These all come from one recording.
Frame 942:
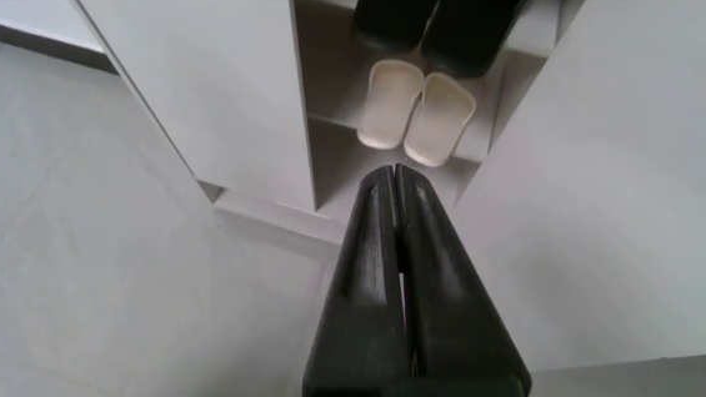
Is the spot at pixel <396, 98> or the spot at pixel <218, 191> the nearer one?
the spot at pixel <396, 98>
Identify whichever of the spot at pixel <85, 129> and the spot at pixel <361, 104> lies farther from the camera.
the spot at pixel <85, 129>
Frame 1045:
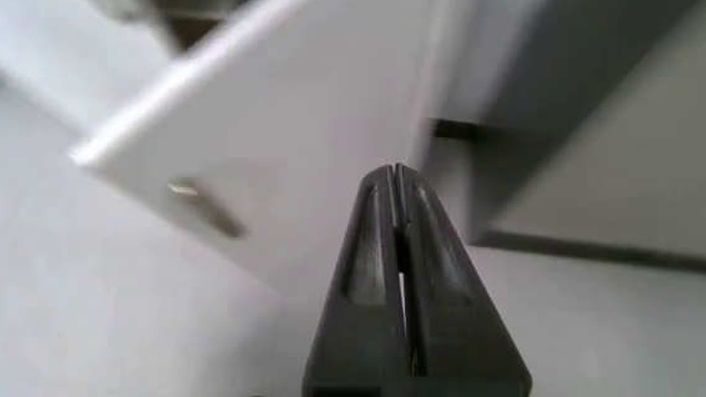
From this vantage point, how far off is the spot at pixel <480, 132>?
104.2 cm
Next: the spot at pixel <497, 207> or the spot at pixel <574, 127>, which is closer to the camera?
the spot at pixel <574, 127>
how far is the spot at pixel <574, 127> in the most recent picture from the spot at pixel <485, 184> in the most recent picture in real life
42.8 cm
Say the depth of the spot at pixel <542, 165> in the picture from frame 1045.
63.1 cm
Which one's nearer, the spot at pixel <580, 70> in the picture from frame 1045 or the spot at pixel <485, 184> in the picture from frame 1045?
the spot at pixel <580, 70> in the picture from frame 1045
